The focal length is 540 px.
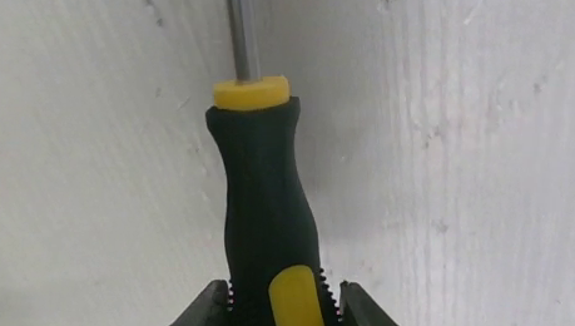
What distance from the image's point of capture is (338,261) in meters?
0.19

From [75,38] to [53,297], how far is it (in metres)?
0.11

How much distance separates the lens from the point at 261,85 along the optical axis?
11.7 centimetres

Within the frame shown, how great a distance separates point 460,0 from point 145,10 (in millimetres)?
80

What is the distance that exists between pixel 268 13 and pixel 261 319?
0.08m

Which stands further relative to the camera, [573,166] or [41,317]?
[41,317]

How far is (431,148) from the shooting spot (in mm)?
161

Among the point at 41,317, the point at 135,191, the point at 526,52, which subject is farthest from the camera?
the point at 41,317

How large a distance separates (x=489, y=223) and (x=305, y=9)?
0.300 ft

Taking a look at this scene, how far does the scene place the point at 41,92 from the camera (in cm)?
15.7

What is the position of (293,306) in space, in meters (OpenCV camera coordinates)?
(0.001, 0.033, 0.121)

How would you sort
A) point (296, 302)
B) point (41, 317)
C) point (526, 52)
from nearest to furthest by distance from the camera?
point (296, 302) → point (526, 52) → point (41, 317)

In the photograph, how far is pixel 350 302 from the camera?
0.12m

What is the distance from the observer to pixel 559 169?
16.3cm

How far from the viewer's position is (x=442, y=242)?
180 mm

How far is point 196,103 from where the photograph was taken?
6.17 inches

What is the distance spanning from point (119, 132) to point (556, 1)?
0.12 meters

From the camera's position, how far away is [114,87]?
0.510ft

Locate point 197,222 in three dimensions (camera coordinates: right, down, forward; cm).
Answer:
(-3.0, 2.0, 18.0)

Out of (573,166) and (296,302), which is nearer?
(296,302)

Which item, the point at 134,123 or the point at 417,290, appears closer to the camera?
the point at 134,123

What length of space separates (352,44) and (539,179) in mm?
73

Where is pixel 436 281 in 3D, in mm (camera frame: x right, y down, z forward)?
(53, 43, 189)
